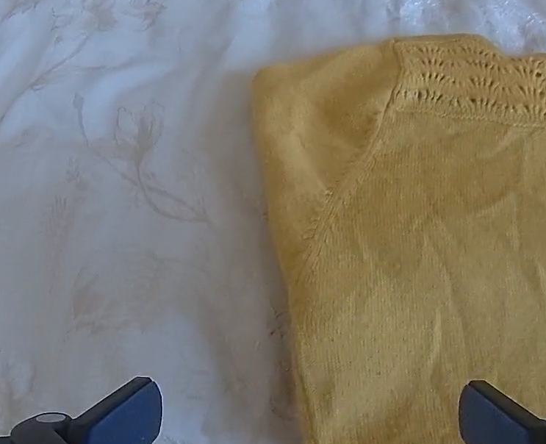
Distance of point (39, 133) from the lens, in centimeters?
32.5 cm
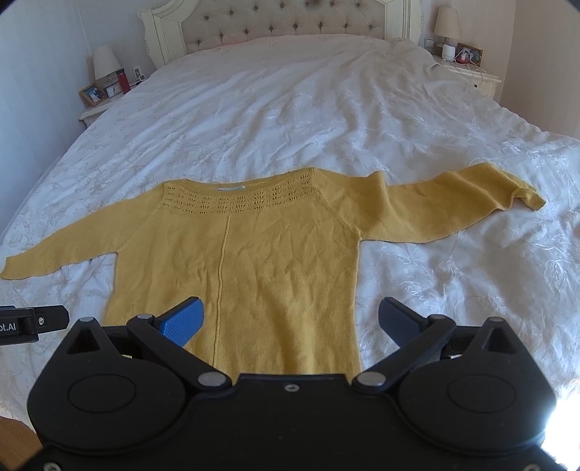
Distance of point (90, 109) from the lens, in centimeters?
131.8 cm
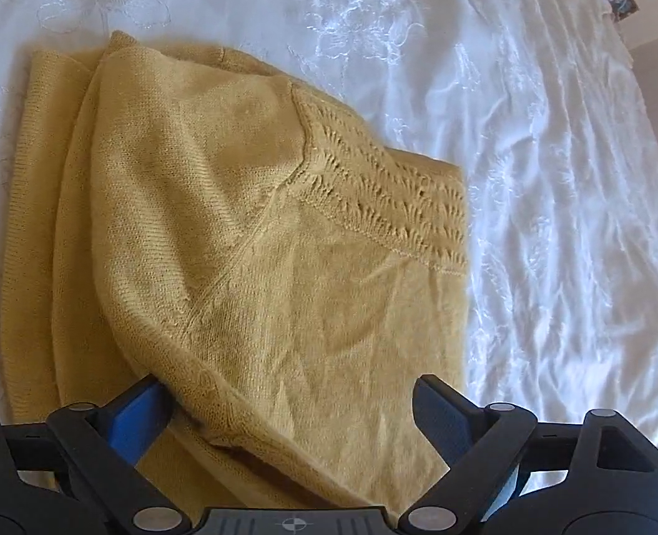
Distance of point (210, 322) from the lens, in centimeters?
16.7 cm
